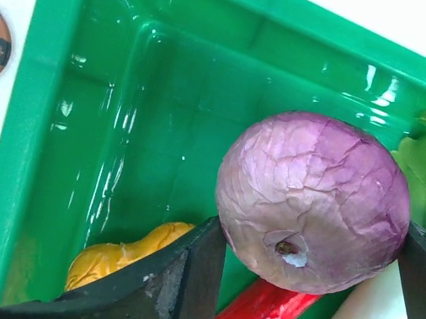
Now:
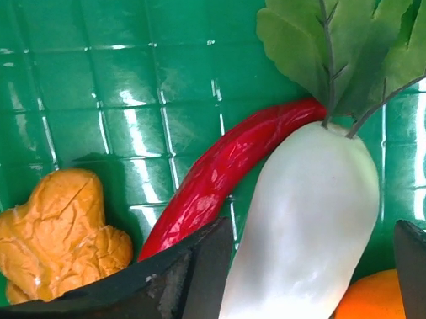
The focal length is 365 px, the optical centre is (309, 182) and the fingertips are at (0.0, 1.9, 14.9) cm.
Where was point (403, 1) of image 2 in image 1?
out of view
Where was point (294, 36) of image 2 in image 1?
[414, 181]
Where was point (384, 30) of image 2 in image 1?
out of view
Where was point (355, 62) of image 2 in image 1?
out of view
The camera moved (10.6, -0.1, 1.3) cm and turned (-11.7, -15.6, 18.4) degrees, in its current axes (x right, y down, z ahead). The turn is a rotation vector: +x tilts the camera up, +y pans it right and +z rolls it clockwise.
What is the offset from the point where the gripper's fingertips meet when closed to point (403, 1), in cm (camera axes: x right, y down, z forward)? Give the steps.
In image 1: out of view, so can't triangulate
Depth ≈ 13.3 cm
Right of the camera = (x - centre x) · depth / focal length = (403 - 309) · 13.3 / 365 = 3.4 cm
Down from the camera = (y - centre y) · depth / focal length = (1 - 182) · 13.3 / 365 = -6.6 cm
From the fingertips = (right, down, depth) - fingertips = (3.4, -6.6, 13.3) - (0.0, 1.9, 14.9) = (3.4, -8.5, -1.6) cm
Would closing now pinch that exact spot? no
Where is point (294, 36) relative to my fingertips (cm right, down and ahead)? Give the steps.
In image 1: (414, 181)
Lens distortion: small
Without the rotation = (414, 181) rotated by (11.7, 15.6, -18.4) degrees = (518, 44)
Disparity in x = 518 - 294 = 224 px
Pixels from centre = 518 - 309 = 209 px
Depth = (focal length · move right - pixels from centre · move ahead) / disparity = (365 · 10.6 - 209 · 1.3) / 224 = (3869 - 271.7) / 224 = 3597.3 / 224 = 16.1 cm
Right of the camera = (x - centre x) · depth / focal length = (294 - 309) · 16.1 / 365 = -0.7 cm
Down from the camera = (y - centre y) · depth / focal length = (36 - 182) · 16.1 / 365 = -6.4 cm
From the fingertips = (right, down, depth) - fingertips = (-0.7, -6.4, 16.1) - (0.0, 1.9, 14.9) = (-0.7, -8.3, 1.2) cm
Would closing now pinch that exact spot? no
